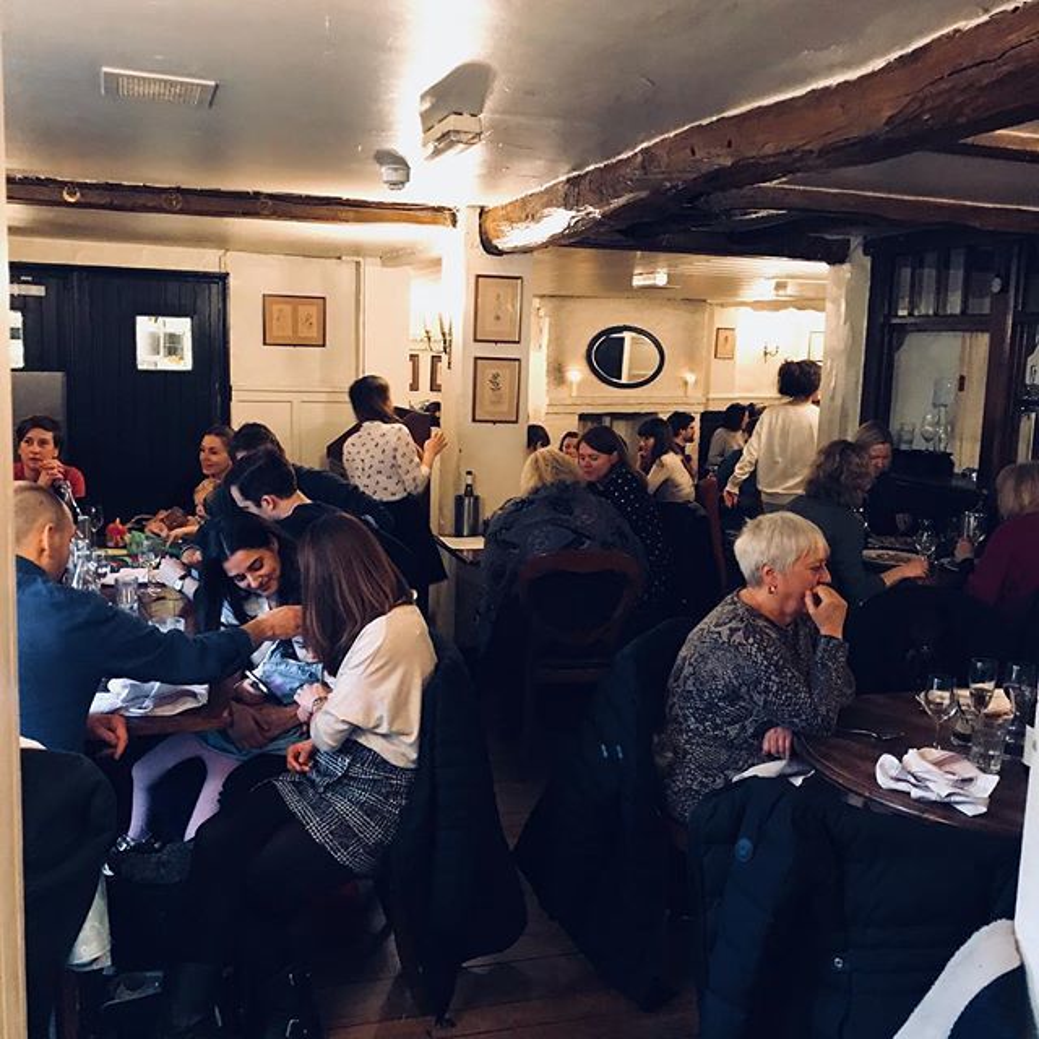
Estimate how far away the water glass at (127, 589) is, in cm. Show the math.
Edges: (126, 569), (127, 612)
Physical size: about 13.3 cm
Size in the image = sqrt((127 - 126)^2 + (612 - 569)^2) = 43 px
Focal length: about 1140 px
Depth = focal length * physical size / size in the image = 1140 * 13.3 / 43 = 352.6 cm
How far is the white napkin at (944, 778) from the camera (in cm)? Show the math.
Edges: (878, 758), (992, 794)
Physical size: about 24.1 cm
Size in the image = sqrt((992 - 878)^2 + (794 - 758)^2) = 120 px
Depth = focal length * physical size / size in the image = 1140 * 24.1 / 120 = 228.9 cm
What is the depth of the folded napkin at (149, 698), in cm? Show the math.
Edges: (95, 695), (206, 704)
Physical size: about 27.4 cm
Size in the image = sqrt((206 - 95)^2 + (704 - 695)^2) = 111 px
Depth = focal length * physical size / size in the image = 1140 * 27.4 / 111 = 281.4 cm
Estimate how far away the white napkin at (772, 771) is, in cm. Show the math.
Edges: (731, 782), (814, 772)
Physical size: about 19.1 cm
Size in the image = sqrt((814 - 731)^2 + (782 - 772)^2) = 84 px
Depth = focal length * physical size / size in the image = 1140 * 19.1 / 84 = 259.2 cm
